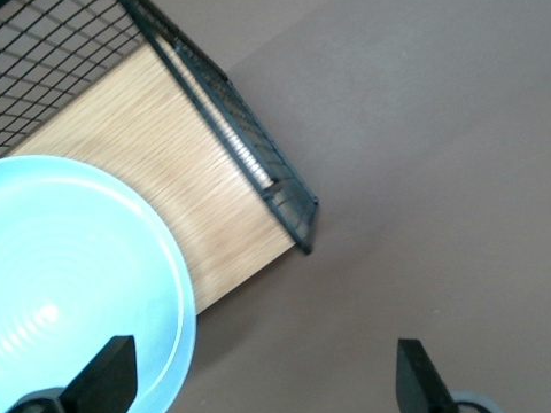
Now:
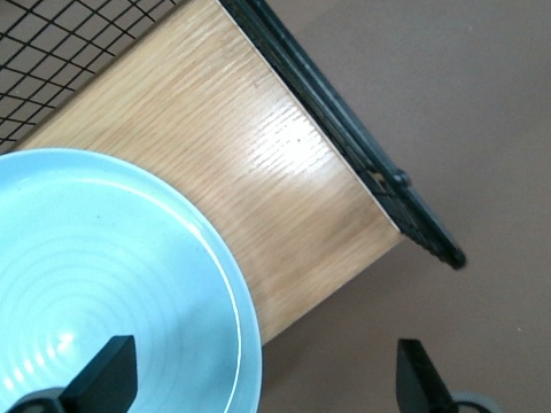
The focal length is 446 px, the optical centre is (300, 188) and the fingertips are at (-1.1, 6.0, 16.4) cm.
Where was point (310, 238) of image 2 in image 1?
[238, 229]
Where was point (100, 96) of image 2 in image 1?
[77, 114]
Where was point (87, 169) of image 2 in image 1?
[66, 171]
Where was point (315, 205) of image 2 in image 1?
[242, 206]
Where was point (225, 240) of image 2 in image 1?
[172, 230]
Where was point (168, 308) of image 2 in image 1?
[128, 281]
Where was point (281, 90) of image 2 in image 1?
[216, 117]
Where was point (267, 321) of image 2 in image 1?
[204, 293]
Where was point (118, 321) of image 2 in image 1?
[91, 291]
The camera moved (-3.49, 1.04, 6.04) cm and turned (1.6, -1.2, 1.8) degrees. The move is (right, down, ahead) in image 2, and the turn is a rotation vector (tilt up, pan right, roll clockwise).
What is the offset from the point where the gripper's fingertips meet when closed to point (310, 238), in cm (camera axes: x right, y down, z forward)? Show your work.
Same point in image 1: (238, 229)
Lens distortion: small
With the camera's turn undone = (238, 229) rotated by (-1.6, 1.2, -1.8) degrees = (249, 243)
Shift in x = 249 - 310 = -61 px
Pixels from centre = 249 - 300 = -51 px
Depth = (focal length × move right - pixels from centre × move ahead) / shift = (446 × (-3.49) - (-51) × 6.04) / (-61) = (-1556.54 - (-308.04)) / (-61) = -1248.5 / (-61) = 20.5 cm
Right of the camera = (x - centre x) × depth / focal length = (310 - 300) × 20.5 / 446 = 0.5 cm
Down from the camera = (y - centre y) × depth / focal length = (238 - 188) × 20.5 / 446 = 2.3 cm
From the fingertips = (right, down, depth) - fingertips = (0.5, 2.3, 20.5) - (-1.1, 6.0, 16.4) = (1.6, -3.7, 4.1) cm
Between the fingers? no
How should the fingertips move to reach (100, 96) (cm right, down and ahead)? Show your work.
Same point in image 1: (77, 114)
Lens distortion: small
With the camera's turn undone = (77, 114) rotated by (-1.6, 1.2, -1.8) degrees = (87, 134)
Shift in y = 134 - 96 = 38 px
Pixels from centre = 134 - 188 = -54 px
Depth = (focal length × move down - pixels from centre × move ahead) / shift = (446 × 1.04 - (-54) × 6.04) / 38 = (463.84 - (-326.16)) / 38 = 790 / 38 = 20.8 cm
Right of the camera = (x - centre x) × depth / focal length = (100 - 300) × 20.8 / 446 = -9.3 cm
Down from the camera = (y - centre y) × depth / focal length = (96 - 188) × 20.8 / 446 = -4.3 cm
From the fingertips = (right, down, depth) - fingertips = (-9.3, -4.3, 20.8) - (-1.1, 6.0, 16.4) = (-8.2, -10.3, 4.4) cm
Between the fingers? no
